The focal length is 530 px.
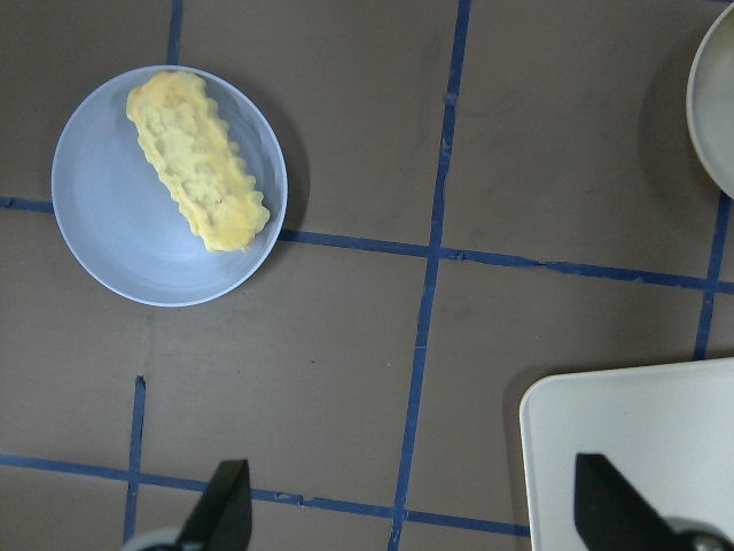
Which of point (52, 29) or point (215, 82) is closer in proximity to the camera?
point (215, 82)

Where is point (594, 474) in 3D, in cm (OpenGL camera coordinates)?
(5.6, -5.0, -13.3)

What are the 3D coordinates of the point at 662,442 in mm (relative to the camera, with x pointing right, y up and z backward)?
(252, -144, -458)

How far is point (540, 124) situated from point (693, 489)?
34.1 centimetres

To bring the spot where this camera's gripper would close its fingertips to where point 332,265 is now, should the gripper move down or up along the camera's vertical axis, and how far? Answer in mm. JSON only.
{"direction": "up", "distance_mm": 66}

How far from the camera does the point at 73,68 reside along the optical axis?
462 millimetres

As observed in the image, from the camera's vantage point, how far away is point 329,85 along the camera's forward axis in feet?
1.48

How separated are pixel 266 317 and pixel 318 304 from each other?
0.05 m

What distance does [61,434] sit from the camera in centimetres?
48.8

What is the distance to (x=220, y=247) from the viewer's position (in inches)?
16.87

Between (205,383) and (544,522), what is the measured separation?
323mm

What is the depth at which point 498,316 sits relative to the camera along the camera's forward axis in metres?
0.46

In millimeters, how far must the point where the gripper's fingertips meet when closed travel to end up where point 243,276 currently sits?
310

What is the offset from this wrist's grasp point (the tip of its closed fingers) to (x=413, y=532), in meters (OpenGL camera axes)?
(0.028, -0.172, -0.318)

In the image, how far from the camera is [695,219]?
0.44 m

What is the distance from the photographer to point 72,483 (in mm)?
491

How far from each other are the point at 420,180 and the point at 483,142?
0.06 meters

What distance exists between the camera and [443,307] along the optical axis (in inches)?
18.14

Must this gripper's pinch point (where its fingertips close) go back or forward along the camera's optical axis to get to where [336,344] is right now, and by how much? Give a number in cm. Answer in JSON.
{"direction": "forward", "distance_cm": 30.8}

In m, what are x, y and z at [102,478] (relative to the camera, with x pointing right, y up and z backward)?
(-0.245, -0.186, -0.489)

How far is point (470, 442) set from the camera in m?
0.47

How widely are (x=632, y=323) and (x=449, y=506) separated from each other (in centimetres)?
22.6

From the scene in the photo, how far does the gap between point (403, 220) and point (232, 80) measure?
0.19 meters

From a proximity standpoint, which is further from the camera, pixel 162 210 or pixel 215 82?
pixel 162 210
